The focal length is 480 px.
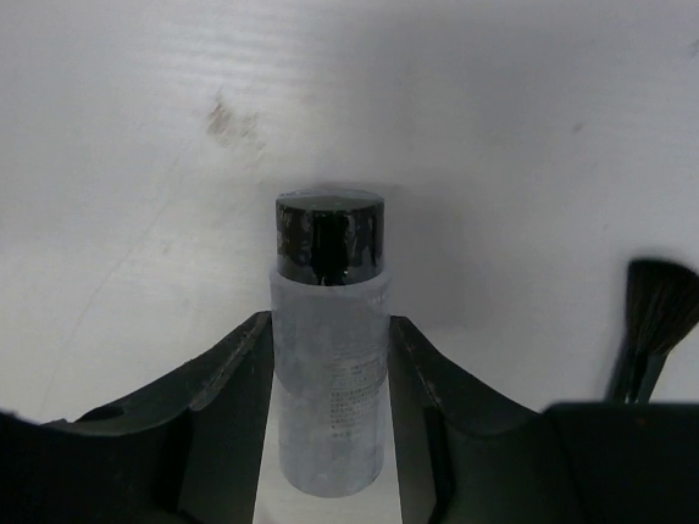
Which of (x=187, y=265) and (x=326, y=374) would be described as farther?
(x=187, y=265)

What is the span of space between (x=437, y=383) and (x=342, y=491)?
76 mm

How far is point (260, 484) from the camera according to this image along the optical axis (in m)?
0.19

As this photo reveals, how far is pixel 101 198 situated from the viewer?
153 millimetres

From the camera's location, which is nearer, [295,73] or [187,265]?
[295,73]

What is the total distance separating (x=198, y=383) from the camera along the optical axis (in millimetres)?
89

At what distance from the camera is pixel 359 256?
0.412 ft

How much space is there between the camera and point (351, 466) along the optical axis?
14.3 centimetres

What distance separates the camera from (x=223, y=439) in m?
0.08

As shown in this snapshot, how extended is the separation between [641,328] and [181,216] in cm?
16.0

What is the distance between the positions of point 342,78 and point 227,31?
3.5 centimetres

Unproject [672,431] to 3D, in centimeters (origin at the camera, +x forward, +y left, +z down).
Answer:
(3.2, -2.2, 1.2)

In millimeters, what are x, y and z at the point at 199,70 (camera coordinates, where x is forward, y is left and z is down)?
(140, 44, -56)

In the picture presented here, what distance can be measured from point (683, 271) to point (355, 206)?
11.3cm

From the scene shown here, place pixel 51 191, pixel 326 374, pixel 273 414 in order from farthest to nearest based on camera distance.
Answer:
pixel 273 414
pixel 51 191
pixel 326 374

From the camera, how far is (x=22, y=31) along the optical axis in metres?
0.14

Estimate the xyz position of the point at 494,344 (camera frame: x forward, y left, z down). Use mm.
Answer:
(169, -52, 29)

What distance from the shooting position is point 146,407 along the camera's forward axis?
0.244ft

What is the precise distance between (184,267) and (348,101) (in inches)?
3.01

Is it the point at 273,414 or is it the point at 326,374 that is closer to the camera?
the point at 326,374

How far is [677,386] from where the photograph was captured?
174 mm

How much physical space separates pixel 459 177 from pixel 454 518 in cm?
10.8

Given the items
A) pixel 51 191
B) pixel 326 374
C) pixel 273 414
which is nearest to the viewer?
pixel 326 374
